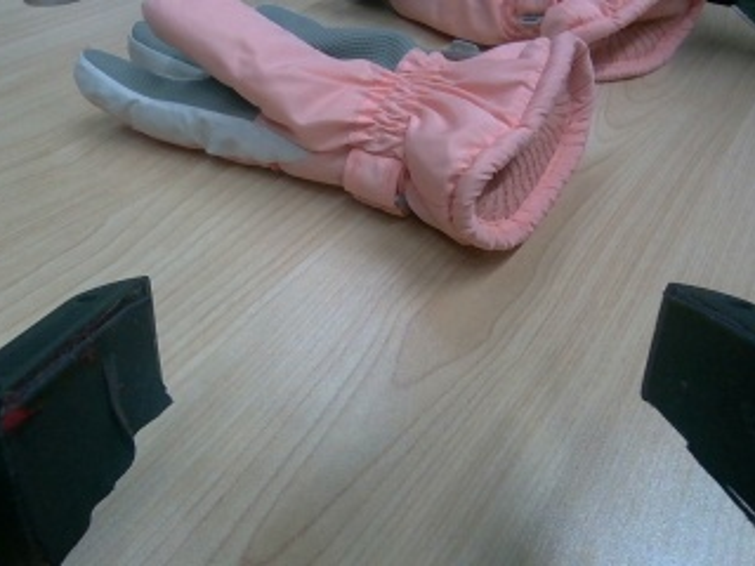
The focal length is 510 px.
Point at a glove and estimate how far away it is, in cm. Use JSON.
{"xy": [447, 137], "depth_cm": 15.7}
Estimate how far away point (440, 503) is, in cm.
12.2
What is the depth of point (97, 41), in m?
0.317
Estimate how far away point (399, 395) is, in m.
0.143
